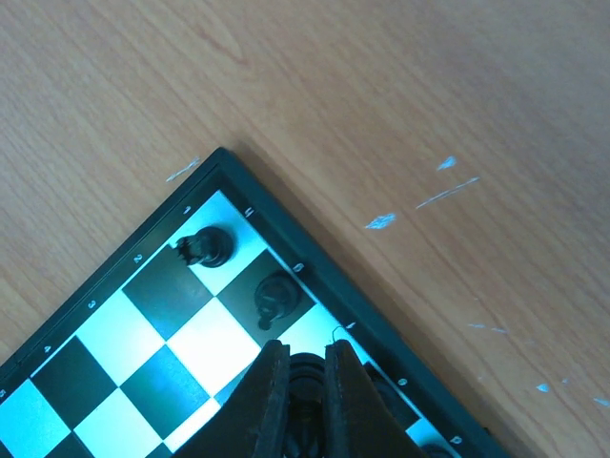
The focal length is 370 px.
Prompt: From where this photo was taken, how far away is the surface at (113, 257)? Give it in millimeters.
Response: Depth: 168 mm.

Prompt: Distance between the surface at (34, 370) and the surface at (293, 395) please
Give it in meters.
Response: 0.152 m

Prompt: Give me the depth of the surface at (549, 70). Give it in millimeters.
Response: Around 159 mm.

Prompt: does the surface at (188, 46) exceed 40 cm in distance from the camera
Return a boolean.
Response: False

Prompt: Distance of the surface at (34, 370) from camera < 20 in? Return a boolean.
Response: True

